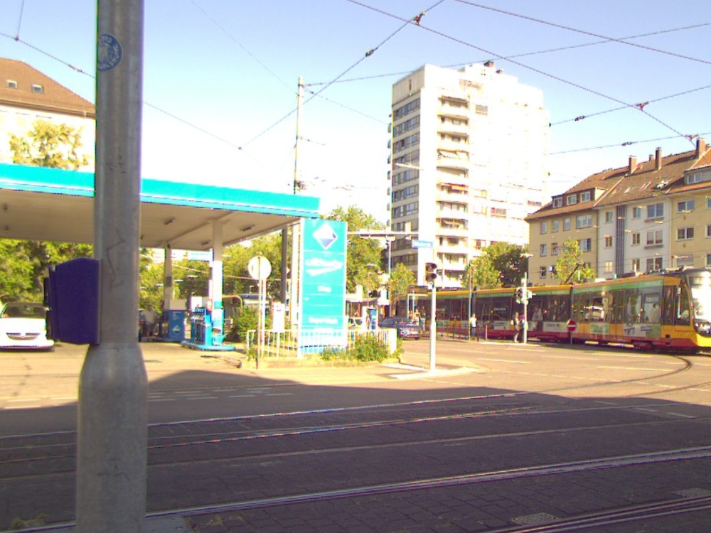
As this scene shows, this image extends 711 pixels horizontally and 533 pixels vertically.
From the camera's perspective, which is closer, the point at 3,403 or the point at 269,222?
the point at 3,403

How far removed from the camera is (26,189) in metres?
22.2

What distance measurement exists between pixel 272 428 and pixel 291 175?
25.4m

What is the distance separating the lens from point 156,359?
744 inches

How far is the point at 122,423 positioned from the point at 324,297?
1176cm

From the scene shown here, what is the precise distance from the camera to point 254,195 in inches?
933

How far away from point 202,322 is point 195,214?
407 centimetres

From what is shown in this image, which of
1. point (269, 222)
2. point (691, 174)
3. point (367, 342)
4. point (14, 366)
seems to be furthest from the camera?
point (691, 174)

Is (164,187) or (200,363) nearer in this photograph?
(200,363)

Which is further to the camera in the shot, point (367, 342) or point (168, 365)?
point (367, 342)

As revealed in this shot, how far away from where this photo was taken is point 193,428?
8078 mm

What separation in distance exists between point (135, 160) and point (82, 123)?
0.48 ft

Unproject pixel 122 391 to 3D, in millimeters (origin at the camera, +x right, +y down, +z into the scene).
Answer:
(-4171, 2187, 12946)

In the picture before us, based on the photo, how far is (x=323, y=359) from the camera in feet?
61.8

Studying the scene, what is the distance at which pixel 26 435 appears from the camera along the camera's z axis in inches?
300

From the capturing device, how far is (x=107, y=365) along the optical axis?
17179mm

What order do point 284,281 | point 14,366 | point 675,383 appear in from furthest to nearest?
point 284,281 → point 14,366 → point 675,383

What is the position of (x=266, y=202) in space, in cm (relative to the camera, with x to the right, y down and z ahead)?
(-289, -200, 2383)

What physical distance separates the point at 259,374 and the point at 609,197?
6965cm

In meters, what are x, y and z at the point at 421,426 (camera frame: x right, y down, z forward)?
(0.78, 1.82, 8.12)

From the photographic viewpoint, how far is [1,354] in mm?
18640

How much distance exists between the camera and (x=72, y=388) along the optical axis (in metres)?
13.7

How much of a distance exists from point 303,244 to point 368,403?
10178mm
